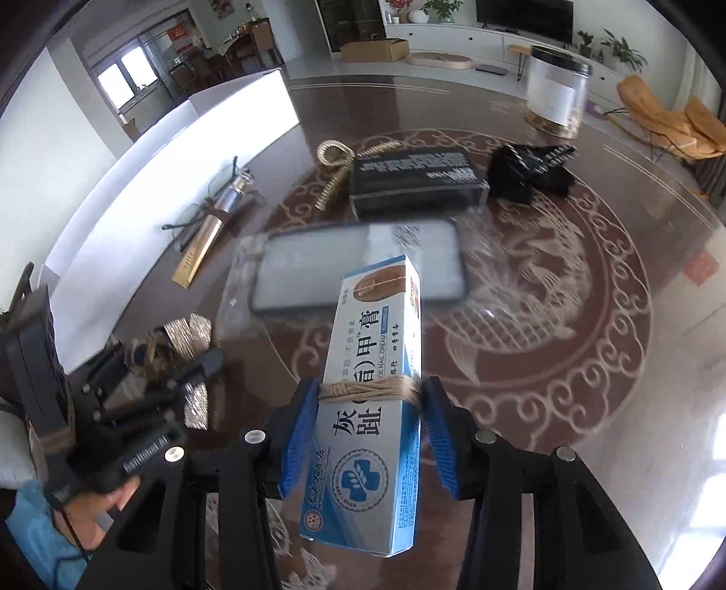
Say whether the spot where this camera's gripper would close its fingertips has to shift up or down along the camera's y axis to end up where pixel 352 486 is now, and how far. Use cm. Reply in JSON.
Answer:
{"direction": "down", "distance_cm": 2.2}

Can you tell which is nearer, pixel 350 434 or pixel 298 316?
pixel 350 434

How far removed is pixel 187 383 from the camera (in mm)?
141

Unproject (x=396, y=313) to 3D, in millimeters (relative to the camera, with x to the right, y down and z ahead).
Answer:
(11, 2, 108)

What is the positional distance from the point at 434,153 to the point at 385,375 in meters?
0.179

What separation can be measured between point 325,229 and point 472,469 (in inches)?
7.27

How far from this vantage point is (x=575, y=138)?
238 millimetres

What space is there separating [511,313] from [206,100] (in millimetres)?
618

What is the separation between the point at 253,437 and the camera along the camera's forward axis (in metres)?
0.073

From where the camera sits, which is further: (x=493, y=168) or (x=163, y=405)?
(x=493, y=168)

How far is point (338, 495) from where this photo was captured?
0.078m

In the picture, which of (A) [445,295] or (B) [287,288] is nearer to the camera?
(A) [445,295]

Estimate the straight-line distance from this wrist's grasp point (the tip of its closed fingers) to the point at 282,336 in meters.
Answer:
0.080

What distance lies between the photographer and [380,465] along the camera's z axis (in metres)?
0.080

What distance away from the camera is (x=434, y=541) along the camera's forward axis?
0.359 ft

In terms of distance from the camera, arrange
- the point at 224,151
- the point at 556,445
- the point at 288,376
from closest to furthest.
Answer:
the point at 556,445 → the point at 288,376 → the point at 224,151

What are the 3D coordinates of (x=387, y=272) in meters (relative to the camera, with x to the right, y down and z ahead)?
(0.009, -0.017, 0.130)

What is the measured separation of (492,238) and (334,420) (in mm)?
167

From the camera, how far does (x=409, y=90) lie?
336 mm

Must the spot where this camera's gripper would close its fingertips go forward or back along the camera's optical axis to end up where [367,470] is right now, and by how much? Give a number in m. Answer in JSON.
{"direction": "back", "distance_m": 0.049}

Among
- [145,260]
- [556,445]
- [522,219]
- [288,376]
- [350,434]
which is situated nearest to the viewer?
[350,434]

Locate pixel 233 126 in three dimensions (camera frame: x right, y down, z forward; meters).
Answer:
(-0.176, -0.240, 0.276)

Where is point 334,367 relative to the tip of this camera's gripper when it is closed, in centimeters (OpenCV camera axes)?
(-1.4, -1.4, -2.2)

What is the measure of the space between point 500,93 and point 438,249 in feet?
1.238

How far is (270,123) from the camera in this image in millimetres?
317

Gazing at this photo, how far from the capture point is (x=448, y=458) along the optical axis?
7.0cm

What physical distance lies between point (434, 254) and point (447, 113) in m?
0.251
